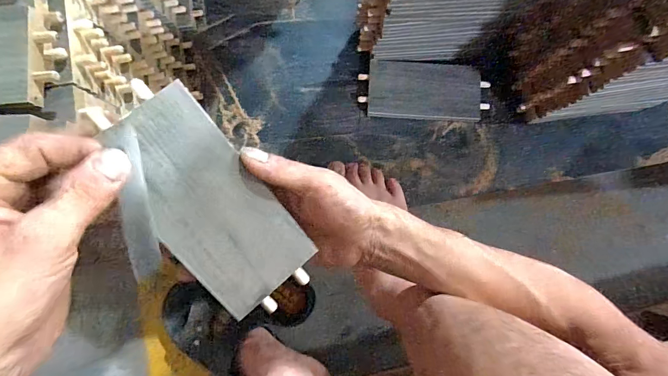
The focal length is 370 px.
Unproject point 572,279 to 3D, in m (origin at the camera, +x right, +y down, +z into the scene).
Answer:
(0.197, 0.076, 0.304)

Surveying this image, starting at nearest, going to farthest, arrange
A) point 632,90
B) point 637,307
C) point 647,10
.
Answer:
1. point 647,10
2. point 632,90
3. point 637,307

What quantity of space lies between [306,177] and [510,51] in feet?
1.235

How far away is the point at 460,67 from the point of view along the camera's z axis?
1.669 feet

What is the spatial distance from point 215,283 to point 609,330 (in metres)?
0.305

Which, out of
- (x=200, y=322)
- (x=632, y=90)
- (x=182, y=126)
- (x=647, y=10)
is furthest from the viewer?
(x=200, y=322)

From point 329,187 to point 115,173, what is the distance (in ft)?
0.432

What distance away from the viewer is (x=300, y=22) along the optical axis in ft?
1.718

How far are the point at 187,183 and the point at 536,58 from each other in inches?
17.67

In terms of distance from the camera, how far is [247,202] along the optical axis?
255 millimetres

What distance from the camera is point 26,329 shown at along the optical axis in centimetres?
17.1

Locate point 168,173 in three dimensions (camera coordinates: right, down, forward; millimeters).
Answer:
(-108, -9, 241)

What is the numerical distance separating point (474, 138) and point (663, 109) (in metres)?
0.245

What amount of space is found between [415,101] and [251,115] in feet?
0.753

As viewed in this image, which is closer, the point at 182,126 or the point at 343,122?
the point at 182,126

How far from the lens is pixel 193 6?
519 mm

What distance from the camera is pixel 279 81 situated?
1.701 feet

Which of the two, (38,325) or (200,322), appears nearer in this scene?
(38,325)

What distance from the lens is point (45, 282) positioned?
0.172 meters

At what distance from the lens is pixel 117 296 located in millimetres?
596

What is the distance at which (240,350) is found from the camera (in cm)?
54.4

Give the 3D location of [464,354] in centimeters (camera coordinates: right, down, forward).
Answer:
(7.5, 9.6, 21.1)

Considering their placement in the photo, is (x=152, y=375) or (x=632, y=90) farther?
(x=152, y=375)
